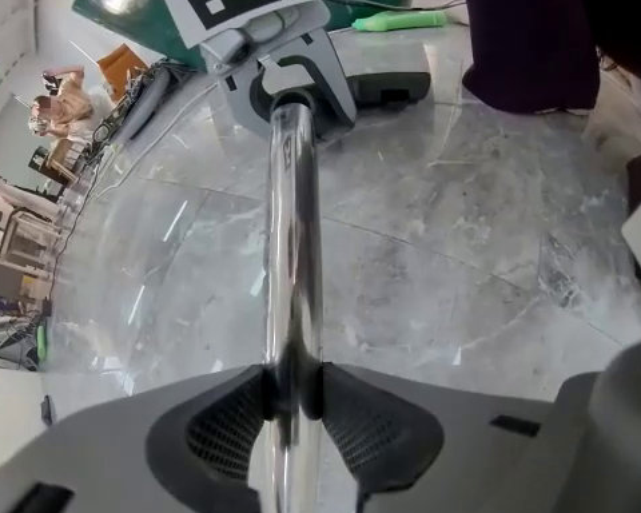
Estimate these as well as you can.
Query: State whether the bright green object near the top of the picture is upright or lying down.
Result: It is lying down on its side.
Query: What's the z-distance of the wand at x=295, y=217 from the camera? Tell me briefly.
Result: The camera sees the wand at x=295, y=217 at a depth of 118 millimeters.
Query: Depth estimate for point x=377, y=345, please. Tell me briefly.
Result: From where the picture was taken, point x=377, y=345 is about 153 millimeters away.
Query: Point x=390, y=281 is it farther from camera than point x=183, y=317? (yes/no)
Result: no
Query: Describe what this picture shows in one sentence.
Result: A gripper holds a shiny metal tube joined to a grey and black fitting above a glossy grey marble-look floor, with a person in dark clothing nearby and another person in the background.
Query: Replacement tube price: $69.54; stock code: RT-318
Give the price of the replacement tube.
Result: $69.54
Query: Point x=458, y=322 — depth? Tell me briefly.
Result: From where the picture was taken, point x=458, y=322 is about 142 millimeters away.
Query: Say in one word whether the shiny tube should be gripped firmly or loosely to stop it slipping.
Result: Firmly
